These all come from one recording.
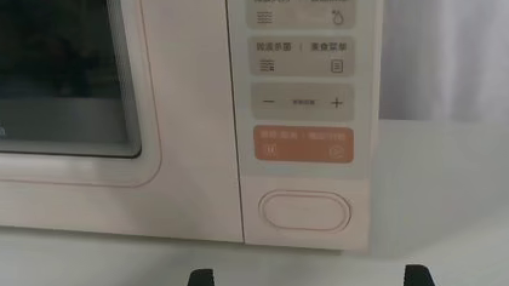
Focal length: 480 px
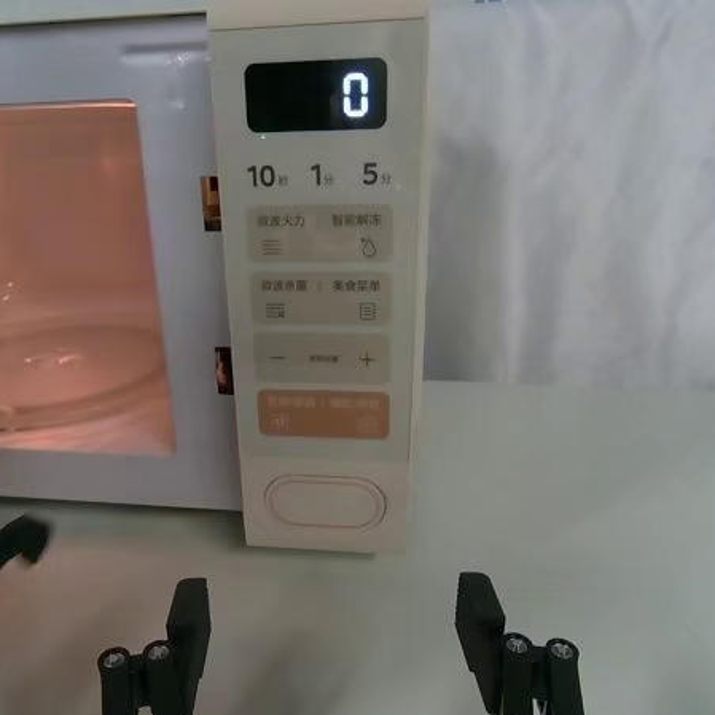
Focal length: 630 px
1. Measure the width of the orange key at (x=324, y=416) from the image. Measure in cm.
2.2 centimeters
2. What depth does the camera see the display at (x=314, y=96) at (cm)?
23.1 centimeters
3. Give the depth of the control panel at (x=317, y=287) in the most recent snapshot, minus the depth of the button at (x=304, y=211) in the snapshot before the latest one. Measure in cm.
-4.1 centimeters
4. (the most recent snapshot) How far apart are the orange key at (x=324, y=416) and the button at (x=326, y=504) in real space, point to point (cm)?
4.6 centimeters
